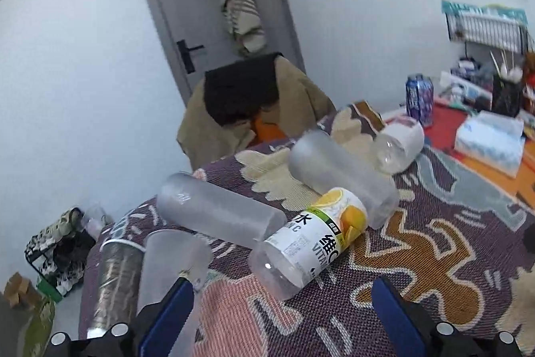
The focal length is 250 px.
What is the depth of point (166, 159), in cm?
151.5
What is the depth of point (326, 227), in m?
0.236
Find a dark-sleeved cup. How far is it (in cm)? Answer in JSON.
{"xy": [116, 284], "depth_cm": 22.9}
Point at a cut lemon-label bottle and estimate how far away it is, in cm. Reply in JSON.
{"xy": [312, 240], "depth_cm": 22.9}
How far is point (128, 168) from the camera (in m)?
1.400
